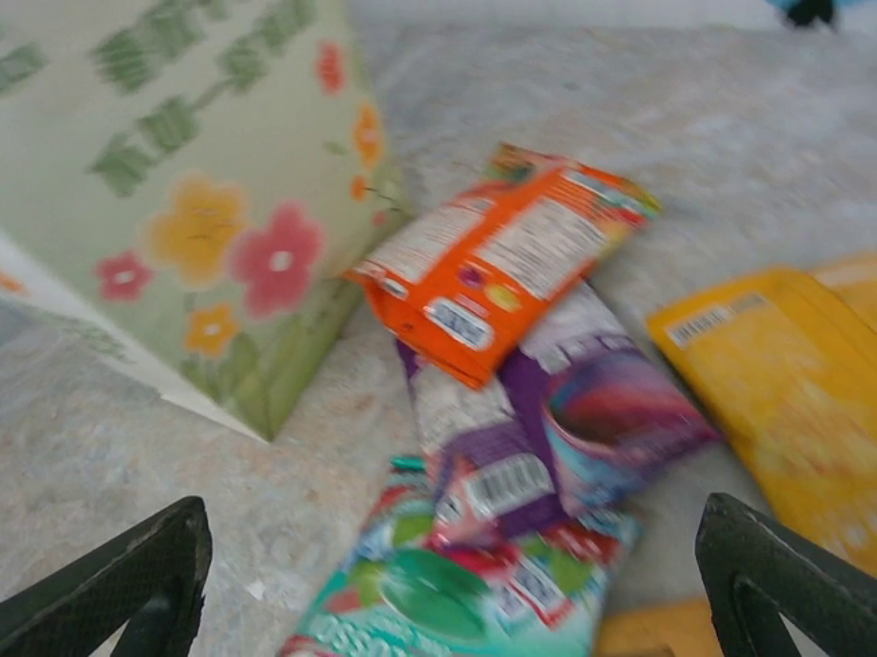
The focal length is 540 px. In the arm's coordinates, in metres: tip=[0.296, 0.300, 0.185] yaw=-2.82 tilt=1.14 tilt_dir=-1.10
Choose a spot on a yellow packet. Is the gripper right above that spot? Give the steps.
Yellow packet: pixel (777, 356)
Going straight down, the gripper lands at: (569, 638)
Gap right in the image ≈ 0.111 m
Gap up in the image ≈ 0.113 m
Image right, in the arm's axes = (cos(yaw), sin(yaw)) = (cos(-2.82), sin(-2.82)) = (-0.949, -0.316)
Image up, in the arm's axes = (-sin(yaw), cos(yaw)) = (0.316, -0.949)
Move = gap right * image right + gap up * image up = 0.111 * (-0.949, -0.316) + 0.113 * (0.316, -0.949) = (-0.070, -0.142) m
New position = tip + move = (0.296, 0.300) + (-0.070, -0.142) = (0.226, 0.158) m
Distance to move = sqrt((-0.070)^2 + (-0.142)^2) = 0.158 m
Lined up (within 0.02 m)? 0.158 >= 0.02, so no
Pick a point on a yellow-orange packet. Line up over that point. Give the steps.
Yellow-orange packet: pixel (470, 274)
Going straight down, the gripper lands at: (569, 638)
Gap right in the image ≈ -0.027 m
Gap up in the image ≈ 0.179 m
Image right, in the arm's axes = (cos(yaw), sin(yaw)) = (cos(-2.82), sin(-2.82)) = (-0.949, -0.316)
Image up, in the arm's axes = (-sin(yaw), cos(yaw)) = (0.316, -0.949)
Move = gap right * image right + gap up * image up = -0.027 * (-0.949, -0.316) + 0.179 * (0.316, -0.949) = (0.082, -0.161) m
New position = tip + move = (0.296, 0.300) + (0.082, -0.161) = (0.378, 0.139) m
Distance to move = sqrt(0.082^2 + (-0.161)^2) = 0.181 m
Lined up before moving (within 0.02 m)? 0.181 >= 0.02, so no
